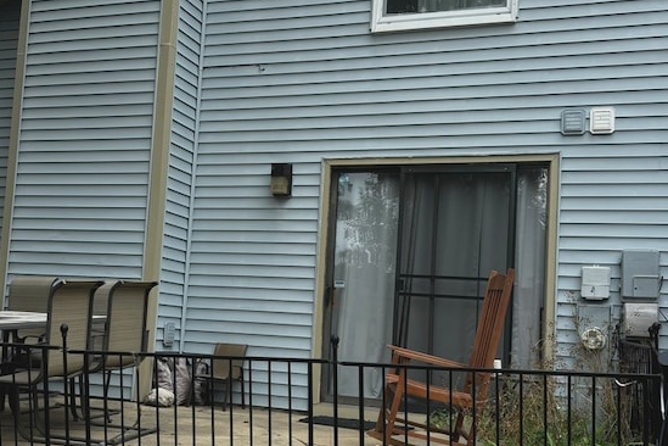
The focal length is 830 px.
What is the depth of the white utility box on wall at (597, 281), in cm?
576.6
